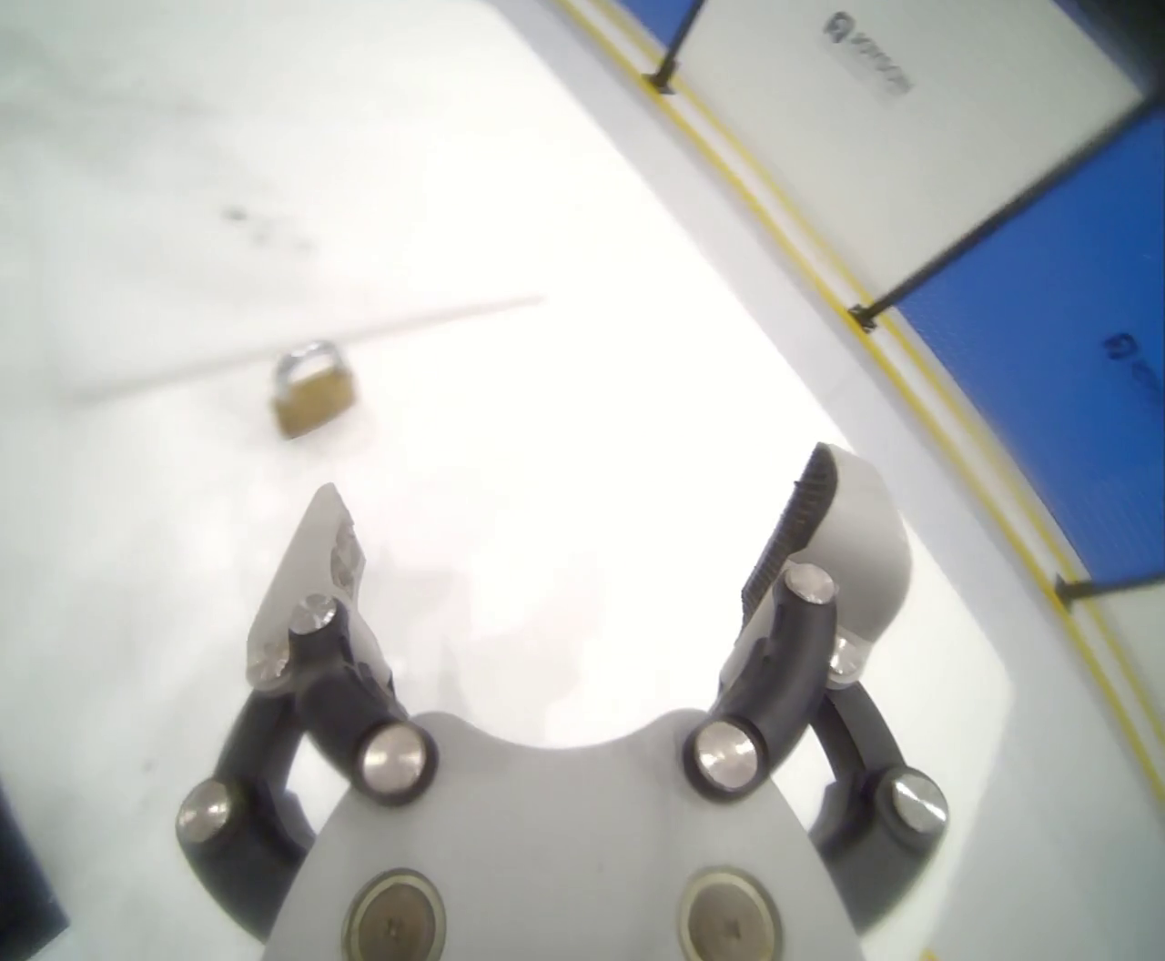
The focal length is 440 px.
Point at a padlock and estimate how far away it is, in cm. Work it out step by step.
Location: (311, 390)
Opposite edges: (273, 405), (349, 367)
Apparent size = √((349 - 273)² + (405 - 367)²) = 85 px
Real size ≈ 4.0 cm
Distance from the camera = focal length · real size / apparent size = 440 · 4.0 / 85 = 20.7 cm
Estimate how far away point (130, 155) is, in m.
0.260
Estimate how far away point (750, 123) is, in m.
1.828
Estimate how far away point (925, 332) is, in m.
1.726
